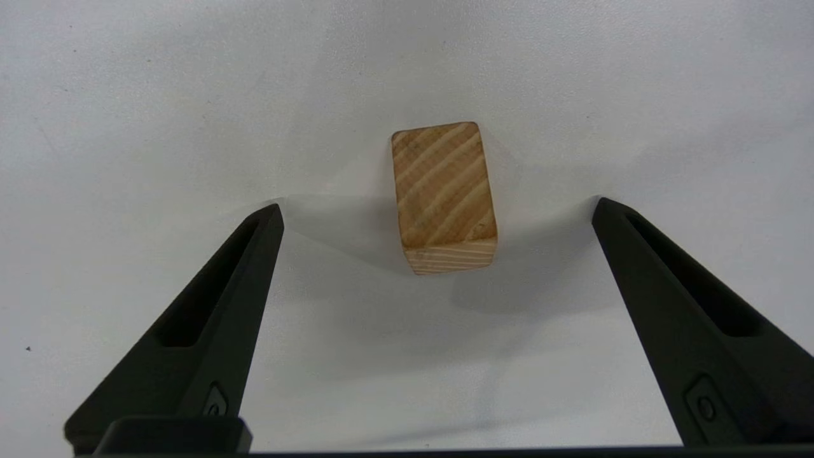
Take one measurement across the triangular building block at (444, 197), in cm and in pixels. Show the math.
Physical size ≈ 2.5 cm
Edges: (397, 205), (491, 191)
Apparent size = √((491 − 397)² + (205 − 191)²) = 95 px
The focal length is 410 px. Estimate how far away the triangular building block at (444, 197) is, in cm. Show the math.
Distance from the camera = focal length × physical size / apparent size = 410 × 2.5 / 95 = 10.8 cm
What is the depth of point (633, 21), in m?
0.10
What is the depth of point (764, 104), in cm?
11.1
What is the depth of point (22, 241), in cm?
13.6
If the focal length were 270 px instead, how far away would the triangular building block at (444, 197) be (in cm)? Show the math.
Distance from the camera = focal length × physical size / apparent size = 270 × 2.5 / 95 = 7.1 cm
